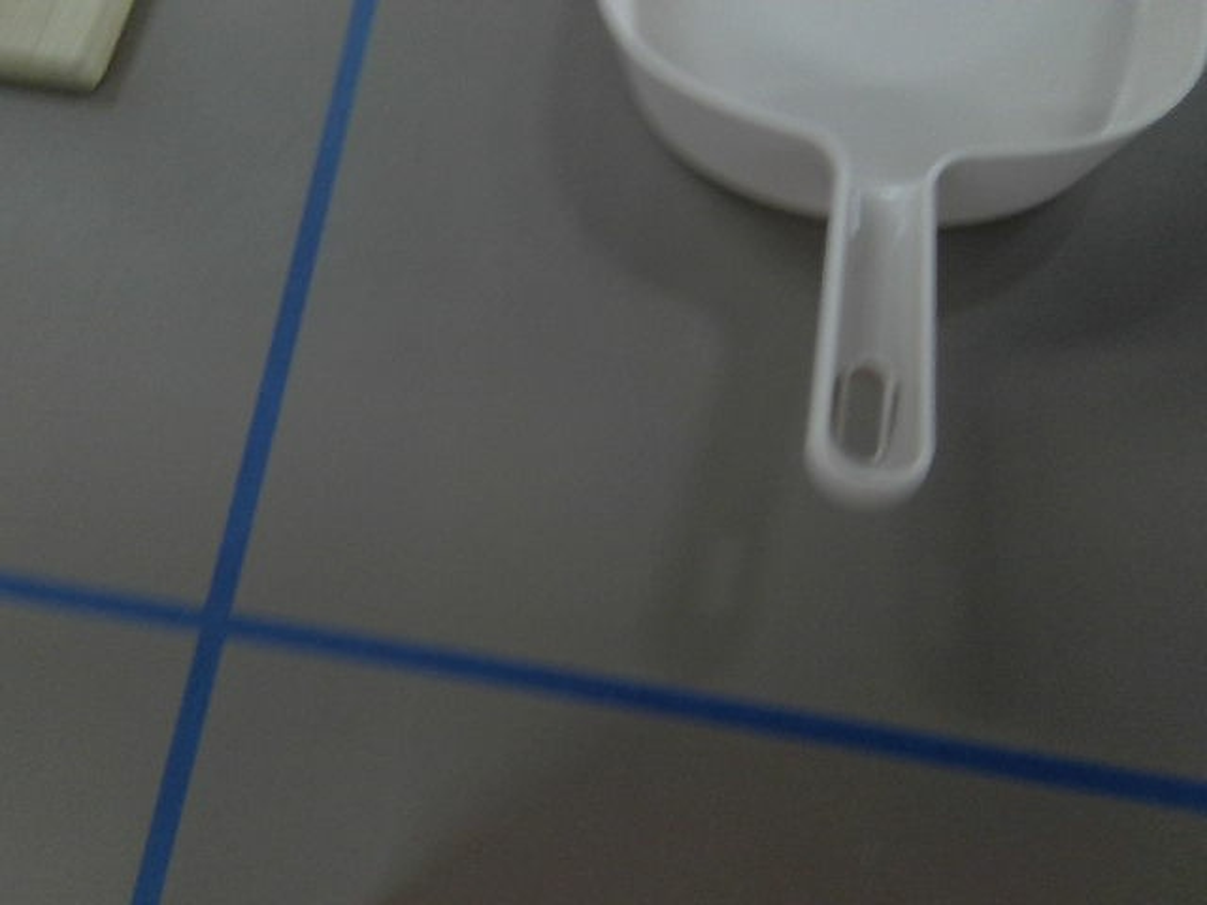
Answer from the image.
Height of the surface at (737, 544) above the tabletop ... 0cm.
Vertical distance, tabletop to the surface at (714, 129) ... 3cm.
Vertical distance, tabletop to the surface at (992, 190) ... 2cm.
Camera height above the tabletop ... 31cm.
